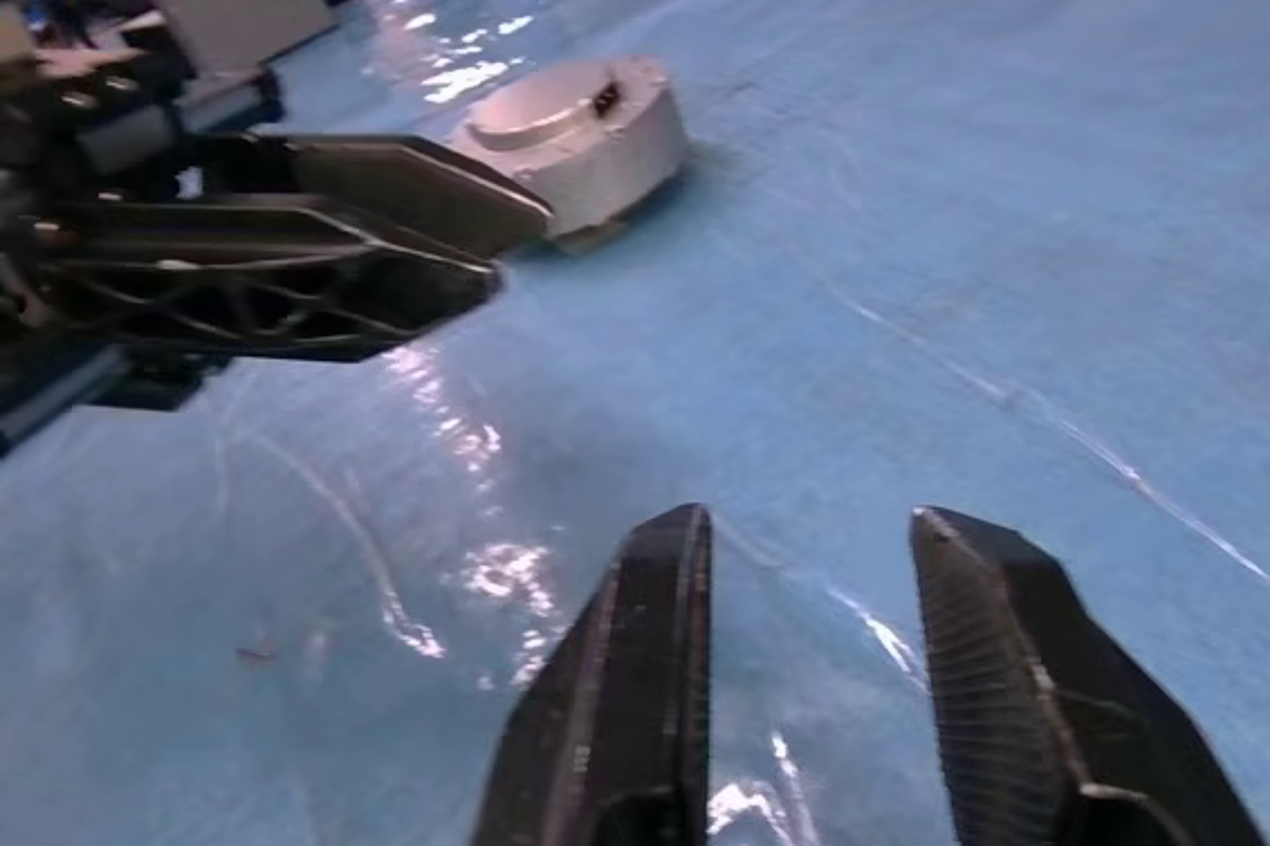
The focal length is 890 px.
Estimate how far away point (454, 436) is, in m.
0.261
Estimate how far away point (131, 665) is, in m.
0.236
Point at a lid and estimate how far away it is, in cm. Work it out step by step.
Location: (535, 104)
Opposite edges: (473, 134), (614, 75)
Apparent size = √((614 - 473)² + (134 - 75)²) = 153 px
True size ≈ 5.5 cm
Distance = focal length · true size / apparent size = 890 · 5.5 / 153 = 32.0 cm
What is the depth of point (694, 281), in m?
0.282
